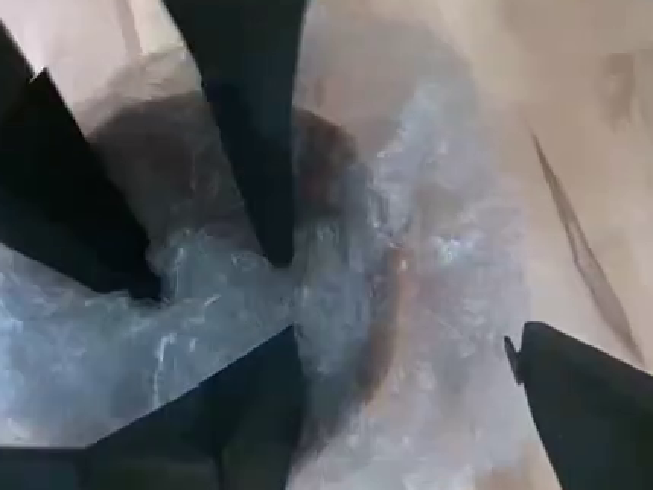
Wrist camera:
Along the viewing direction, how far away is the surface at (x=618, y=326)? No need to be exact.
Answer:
180mm
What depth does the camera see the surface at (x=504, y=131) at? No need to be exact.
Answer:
195mm
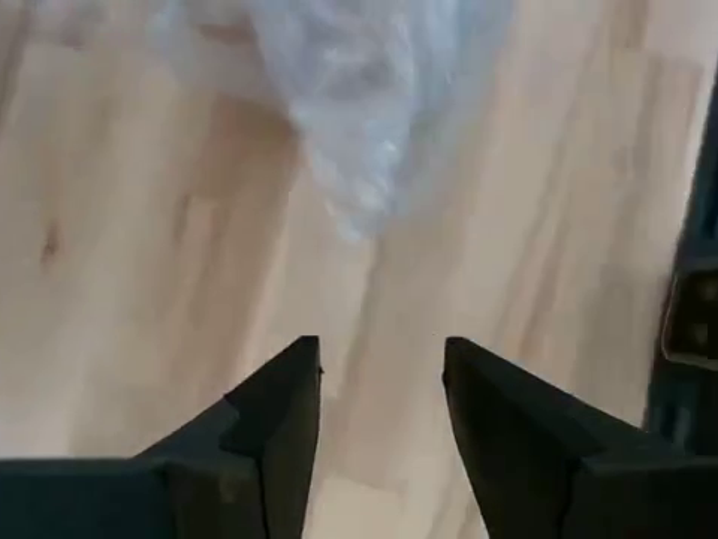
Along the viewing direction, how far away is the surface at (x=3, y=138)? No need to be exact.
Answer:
261mm
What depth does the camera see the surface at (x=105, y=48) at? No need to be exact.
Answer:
261mm
